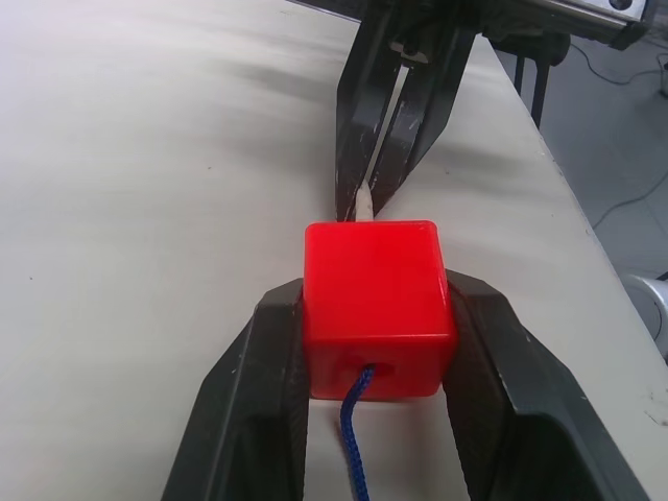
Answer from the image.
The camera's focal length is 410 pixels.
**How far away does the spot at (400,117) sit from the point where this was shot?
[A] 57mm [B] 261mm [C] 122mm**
C

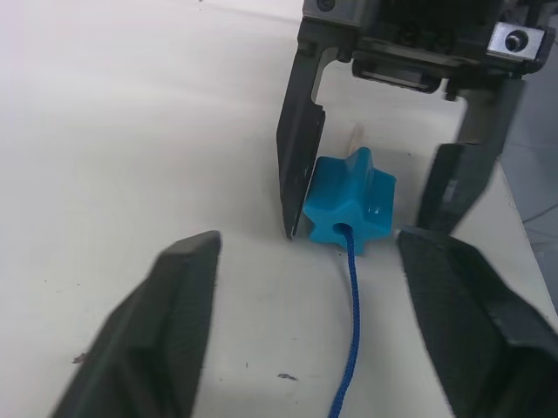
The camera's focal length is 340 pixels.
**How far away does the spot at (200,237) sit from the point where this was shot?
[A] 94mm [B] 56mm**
A

